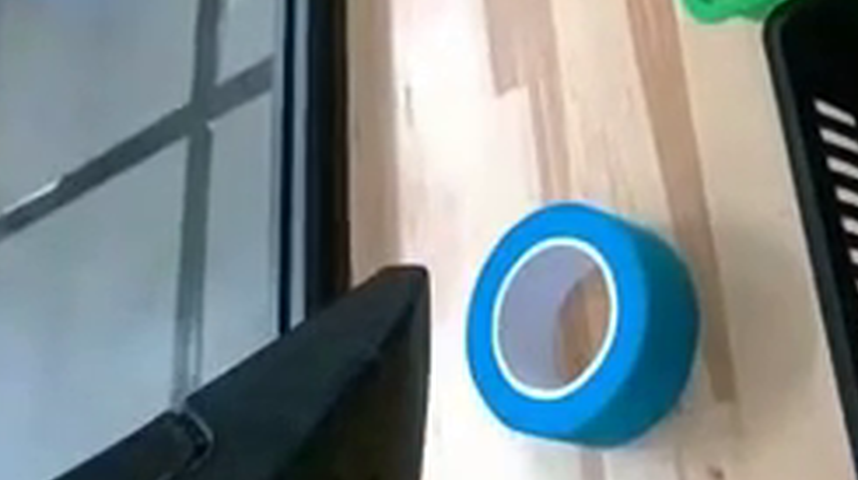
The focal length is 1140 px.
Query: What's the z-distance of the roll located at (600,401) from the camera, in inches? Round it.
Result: Somewhere near 11 in.
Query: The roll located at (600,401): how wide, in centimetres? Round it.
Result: Around 6 cm, I'd say.
